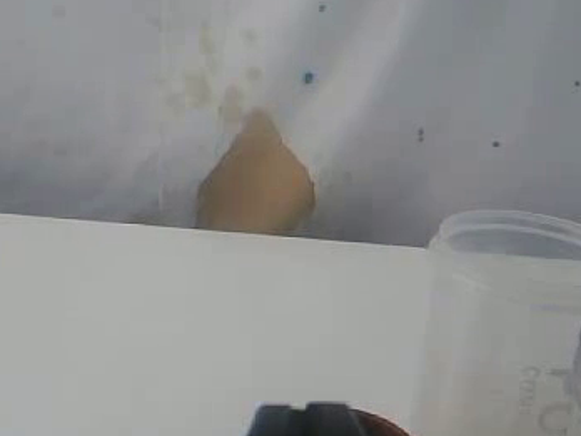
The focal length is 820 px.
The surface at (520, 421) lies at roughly 39.7cm from the camera.
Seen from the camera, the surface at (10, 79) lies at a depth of 77.6cm.
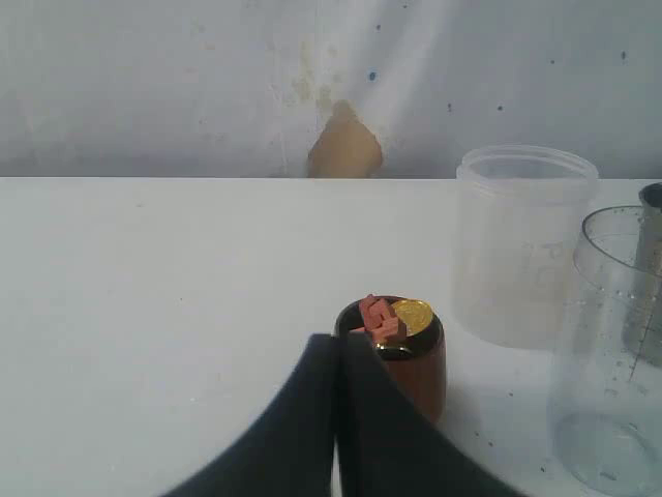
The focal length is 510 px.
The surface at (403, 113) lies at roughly 75.7cm from the camera.
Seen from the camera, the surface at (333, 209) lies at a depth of 66.5cm.
